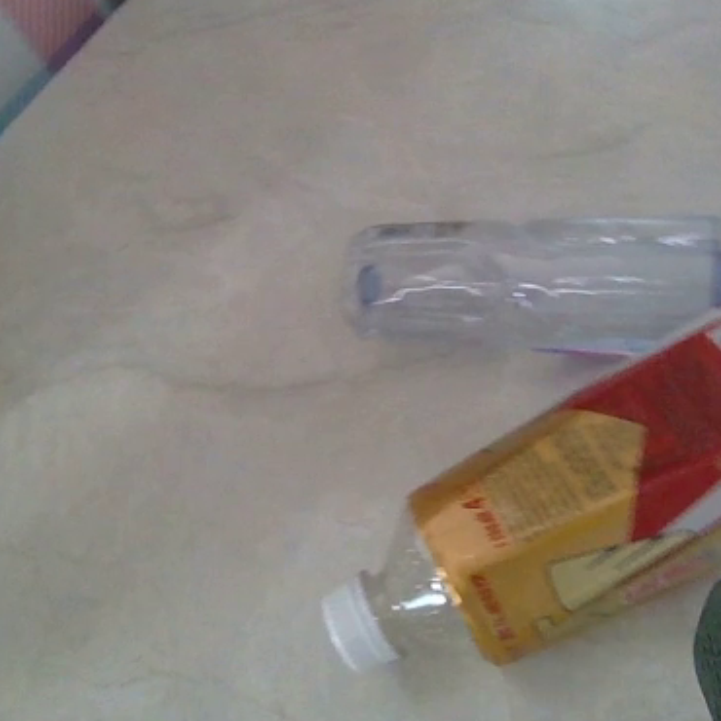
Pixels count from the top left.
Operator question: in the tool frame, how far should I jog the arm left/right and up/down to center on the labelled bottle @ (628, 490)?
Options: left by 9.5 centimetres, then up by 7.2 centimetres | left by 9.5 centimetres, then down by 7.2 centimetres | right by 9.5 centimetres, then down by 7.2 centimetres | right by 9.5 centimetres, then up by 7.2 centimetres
right by 9.5 centimetres, then down by 7.2 centimetres

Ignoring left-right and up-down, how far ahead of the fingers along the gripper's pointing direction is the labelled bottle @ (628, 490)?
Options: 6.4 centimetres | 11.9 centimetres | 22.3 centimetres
11.9 centimetres

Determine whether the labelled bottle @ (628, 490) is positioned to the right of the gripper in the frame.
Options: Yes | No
Yes

